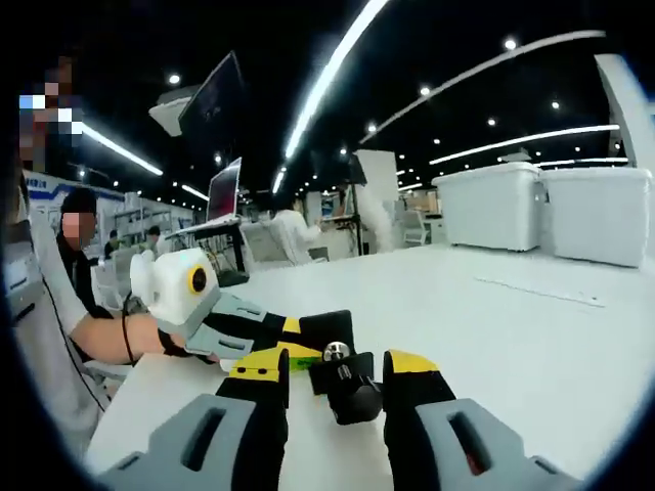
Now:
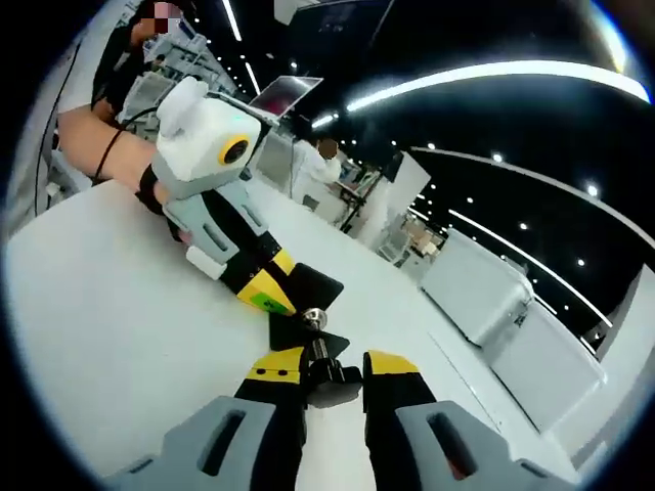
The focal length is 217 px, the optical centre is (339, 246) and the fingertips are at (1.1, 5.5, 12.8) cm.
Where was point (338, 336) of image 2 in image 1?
[361, 353]
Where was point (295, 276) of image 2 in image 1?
[306, 330]
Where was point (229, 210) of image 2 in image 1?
[231, 318]
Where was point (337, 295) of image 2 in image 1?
[350, 320]
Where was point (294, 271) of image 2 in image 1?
[302, 327]
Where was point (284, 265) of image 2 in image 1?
[293, 328]
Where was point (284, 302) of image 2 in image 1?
[310, 354]
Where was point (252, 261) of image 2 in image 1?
[271, 341]
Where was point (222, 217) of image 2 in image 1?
[229, 327]
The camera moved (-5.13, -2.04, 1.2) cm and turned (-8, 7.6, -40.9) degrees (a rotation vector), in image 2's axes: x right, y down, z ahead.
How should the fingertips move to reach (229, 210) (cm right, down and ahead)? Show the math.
In image 1: (231, 318)
Lens distortion: too large to triangulate
Estimated depth: about 16.5 cm
Right of the camera: about -9.2 cm
Down from the camera: about -3.1 cm
From the fingertips = (right, down, depth) - fingertips = (-9.2, -3.1, 16.5) - (1.1, 5.5, 12.8) = (-10.3, -8.6, 3.7) cm
Between the fingers? no
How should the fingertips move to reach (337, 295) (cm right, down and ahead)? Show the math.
In image 1: (350, 320)
Lens distortion: small
Corrected for the turn = (350, 320) rotated by (8, -7.6, 40.9) degrees = (284, 270)
Parallax in x = 284 - 337 = -53 px
Pixels from centre = 284 - 339 = -55 px
Depth = (focal length * move right - pixels from centre * move ahead) / parallax = (217 * (-5.13) - (-55) * 1.2) / (-53) = (-1113.21 - (-66)) / (-53) = -1047.21 / (-53) = 19.8 cm
Right of the camera = (x - centre x) * depth / focal length = (337 - 339) * 19.8 / 217 = -0.2 cm
Down from the camera = (y - centre y) * depth / focal length = (295 - 246) * 19.8 / 217 = 4.5 cm
From the fingertips = (right, down, depth) - fingertips = (-0.2, 4.5, 19.8) - (1.1, 5.5, 12.8) = (-1.3, -1.0, 7.0) cm
Between the fingers? no
